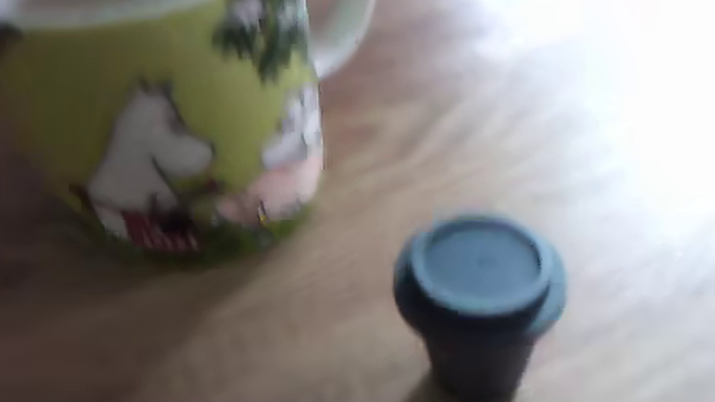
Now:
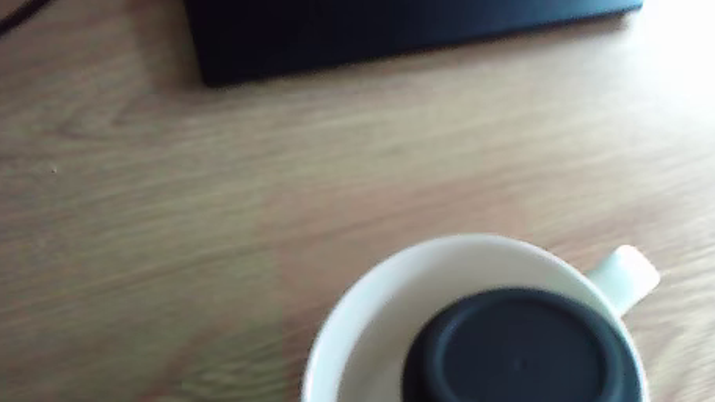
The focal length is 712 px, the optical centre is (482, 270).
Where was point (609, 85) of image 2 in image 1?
out of view
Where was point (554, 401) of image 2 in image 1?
moved
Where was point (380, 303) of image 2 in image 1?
out of view
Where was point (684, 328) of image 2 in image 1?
[471, 93]
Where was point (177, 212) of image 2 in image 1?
out of view
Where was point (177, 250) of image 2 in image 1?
out of view
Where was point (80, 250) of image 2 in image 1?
out of view
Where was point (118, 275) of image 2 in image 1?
out of view
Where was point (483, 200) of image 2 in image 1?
hidden
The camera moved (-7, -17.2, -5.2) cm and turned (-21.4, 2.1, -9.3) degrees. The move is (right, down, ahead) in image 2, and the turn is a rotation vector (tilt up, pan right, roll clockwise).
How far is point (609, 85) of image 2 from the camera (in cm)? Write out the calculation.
Same point in image 1: out of view, so can't triangulate
Estimated depth ≈ 29.4 cm
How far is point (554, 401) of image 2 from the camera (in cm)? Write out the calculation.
Same point in image 1: it moved, so can't triangulate
Estimated depth ≈ 10.1 cm
